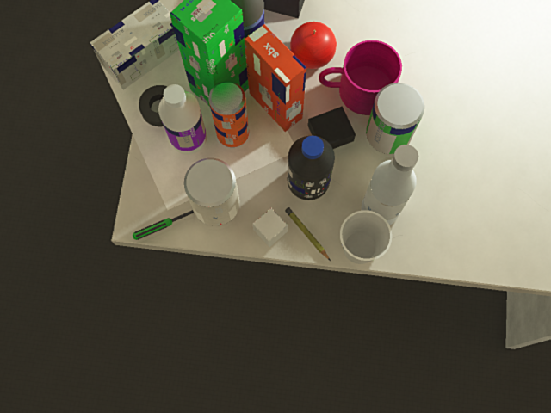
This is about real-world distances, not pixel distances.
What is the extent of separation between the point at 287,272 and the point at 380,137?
2.323ft

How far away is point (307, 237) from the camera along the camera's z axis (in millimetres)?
1046

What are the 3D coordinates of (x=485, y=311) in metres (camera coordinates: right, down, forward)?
(0.510, 0.255, 1.652)

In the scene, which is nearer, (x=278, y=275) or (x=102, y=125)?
(x=278, y=275)

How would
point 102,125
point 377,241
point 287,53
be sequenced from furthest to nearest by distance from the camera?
point 102,125, point 377,241, point 287,53

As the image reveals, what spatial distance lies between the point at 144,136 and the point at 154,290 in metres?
0.658

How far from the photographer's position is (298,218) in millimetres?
1056

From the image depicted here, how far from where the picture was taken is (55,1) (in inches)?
75.25

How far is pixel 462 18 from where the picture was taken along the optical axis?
3.816ft

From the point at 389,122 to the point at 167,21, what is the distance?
392 millimetres

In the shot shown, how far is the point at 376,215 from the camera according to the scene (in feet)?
3.230

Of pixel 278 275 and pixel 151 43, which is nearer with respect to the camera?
pixel 151 43

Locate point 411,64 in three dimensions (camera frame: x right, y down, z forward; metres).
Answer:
(0.229, -0.239, 1.138)

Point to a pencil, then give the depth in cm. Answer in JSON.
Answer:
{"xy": [306, 232], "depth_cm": 104.6}

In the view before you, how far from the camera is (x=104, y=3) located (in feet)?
6.262

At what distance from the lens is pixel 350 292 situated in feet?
5.468

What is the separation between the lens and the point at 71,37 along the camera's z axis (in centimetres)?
187.8

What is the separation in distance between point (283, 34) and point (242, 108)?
240mm
